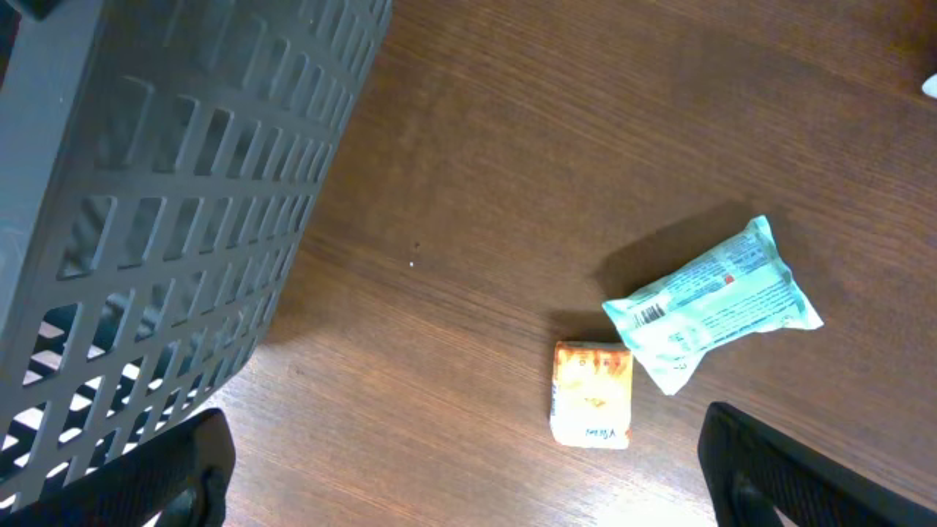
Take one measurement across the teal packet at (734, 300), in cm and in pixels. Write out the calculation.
True span ≈ 11.5 cm
Endpoints: (634, 355), (790, 271)
Span in the image = √((790 − 634)² + (355 − 271)²) = 177 px
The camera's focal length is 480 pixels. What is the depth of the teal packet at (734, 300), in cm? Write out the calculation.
Depth = focal length × true span ÷ span in the image = 480 × 11.5 ÷ 177 = 31.2 cm
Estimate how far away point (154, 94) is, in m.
0.138
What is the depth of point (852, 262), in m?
0.345
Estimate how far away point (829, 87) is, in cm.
33.4
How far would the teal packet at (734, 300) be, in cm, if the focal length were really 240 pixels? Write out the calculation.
Depth = focal length × true span ÷ span in the image = 240 × 11.5 ÷ 177 = 15.6 cm
